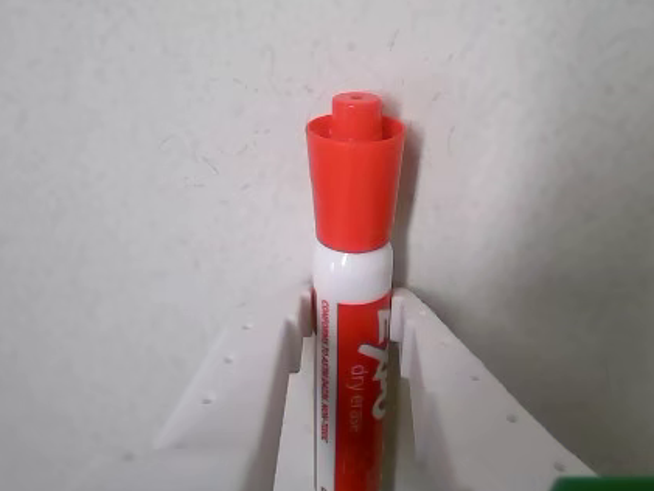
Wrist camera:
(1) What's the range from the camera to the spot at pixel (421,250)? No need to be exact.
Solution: Approximately 121 mm.
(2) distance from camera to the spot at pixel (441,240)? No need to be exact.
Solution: It's 118 mm away.
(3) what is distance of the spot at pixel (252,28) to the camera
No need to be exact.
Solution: Approximately 107 mm.
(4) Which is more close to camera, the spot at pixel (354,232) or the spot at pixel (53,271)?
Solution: The nearer one is the spot at pixel (354,232).
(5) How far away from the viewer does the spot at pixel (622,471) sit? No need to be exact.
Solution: Close to 137 mm.
